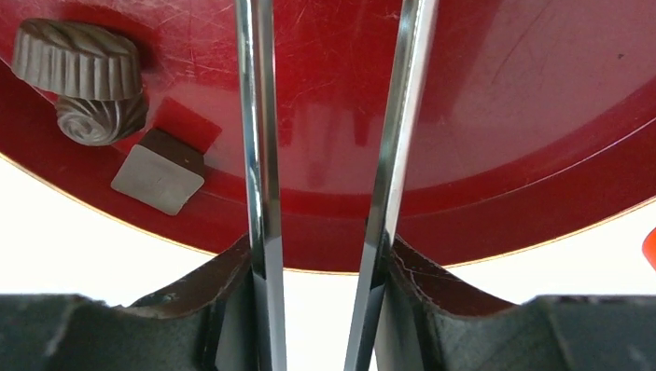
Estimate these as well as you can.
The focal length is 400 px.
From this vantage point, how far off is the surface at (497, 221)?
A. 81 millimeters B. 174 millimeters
B.
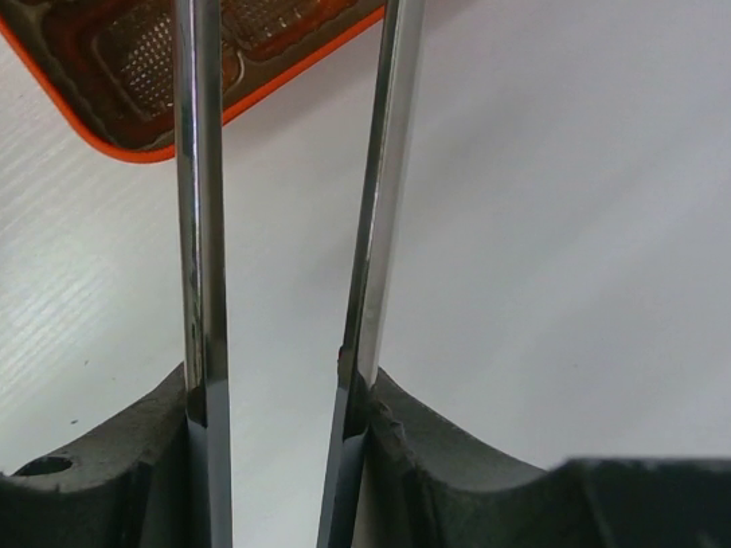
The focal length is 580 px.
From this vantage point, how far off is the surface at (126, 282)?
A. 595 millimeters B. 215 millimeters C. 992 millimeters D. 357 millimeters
B.
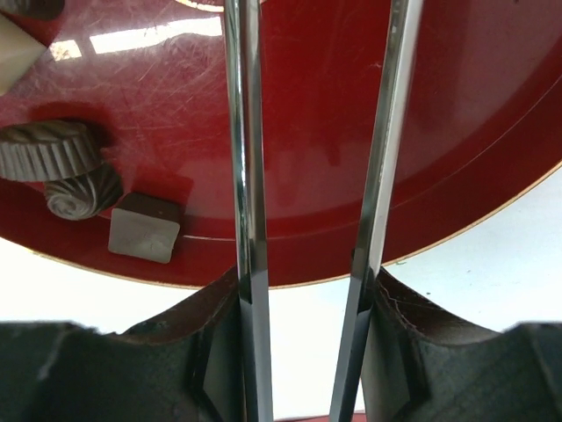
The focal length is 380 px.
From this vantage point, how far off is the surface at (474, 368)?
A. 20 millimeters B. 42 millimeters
B.
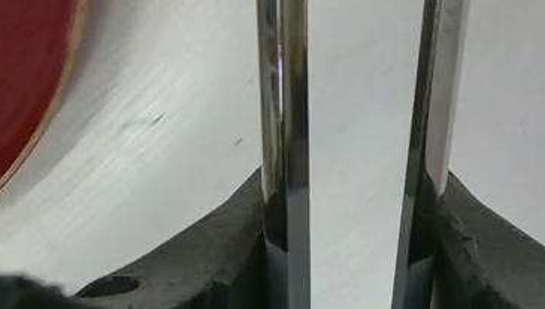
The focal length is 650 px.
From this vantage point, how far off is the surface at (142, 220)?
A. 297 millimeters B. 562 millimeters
A.
